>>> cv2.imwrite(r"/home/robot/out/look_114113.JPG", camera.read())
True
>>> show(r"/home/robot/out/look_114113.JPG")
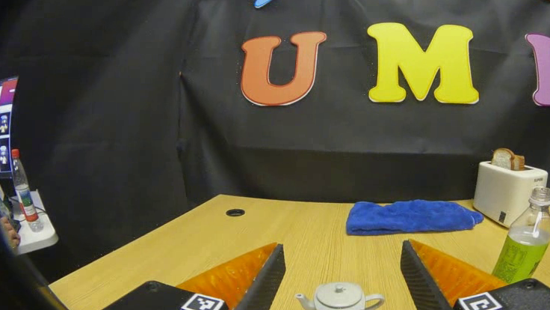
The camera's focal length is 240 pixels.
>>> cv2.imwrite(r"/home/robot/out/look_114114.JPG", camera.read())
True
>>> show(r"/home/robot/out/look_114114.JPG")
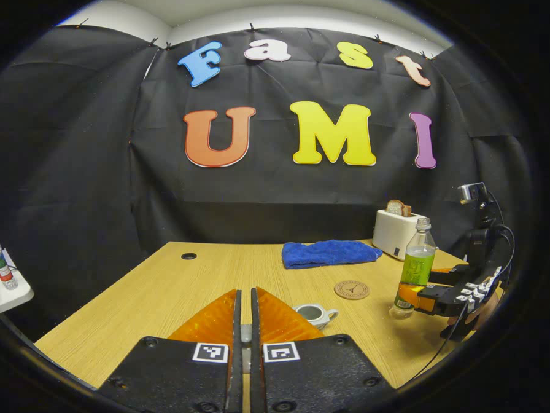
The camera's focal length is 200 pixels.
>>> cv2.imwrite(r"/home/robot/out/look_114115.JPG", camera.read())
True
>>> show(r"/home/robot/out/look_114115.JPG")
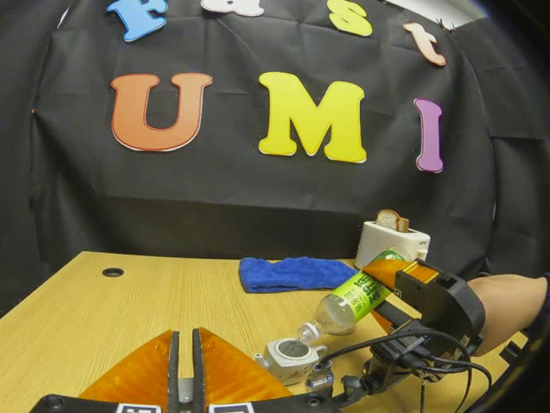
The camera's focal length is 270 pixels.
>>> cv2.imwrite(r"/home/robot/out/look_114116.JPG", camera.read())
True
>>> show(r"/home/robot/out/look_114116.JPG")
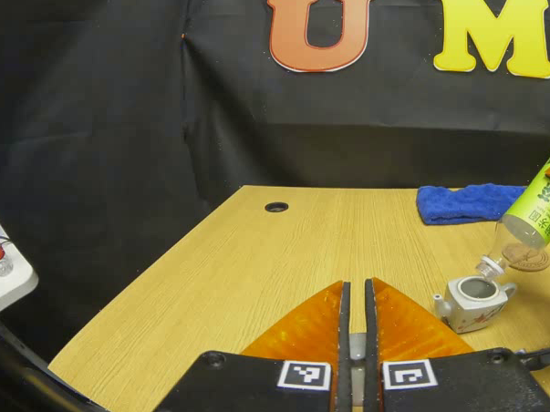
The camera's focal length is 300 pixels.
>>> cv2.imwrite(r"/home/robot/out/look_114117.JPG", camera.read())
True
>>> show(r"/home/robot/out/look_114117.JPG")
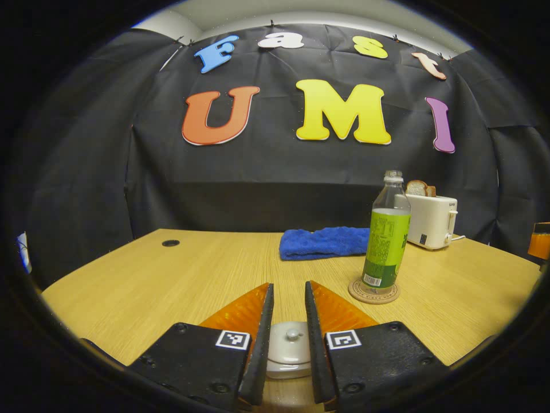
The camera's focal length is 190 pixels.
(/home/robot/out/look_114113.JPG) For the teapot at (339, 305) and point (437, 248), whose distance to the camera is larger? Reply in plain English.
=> Probably point (437, 248).
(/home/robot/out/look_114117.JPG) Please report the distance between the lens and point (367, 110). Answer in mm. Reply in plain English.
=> I'd say 527 mm.
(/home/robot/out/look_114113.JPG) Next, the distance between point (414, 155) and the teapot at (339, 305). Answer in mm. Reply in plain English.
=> Looks like 548 mm.
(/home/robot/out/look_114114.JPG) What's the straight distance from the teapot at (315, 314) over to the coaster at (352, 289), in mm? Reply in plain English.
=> Somewhere around 187 mm.
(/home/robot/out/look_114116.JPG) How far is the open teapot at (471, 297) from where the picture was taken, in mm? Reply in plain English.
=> Approximately 242 mm.
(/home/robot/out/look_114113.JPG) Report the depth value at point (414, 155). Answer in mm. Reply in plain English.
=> Around 596 mm.
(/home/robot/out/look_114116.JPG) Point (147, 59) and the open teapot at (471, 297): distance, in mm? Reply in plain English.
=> Around 896 mm, point to point.
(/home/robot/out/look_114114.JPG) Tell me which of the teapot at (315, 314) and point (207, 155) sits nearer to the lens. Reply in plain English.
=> The teapot at (315, 314), I think.
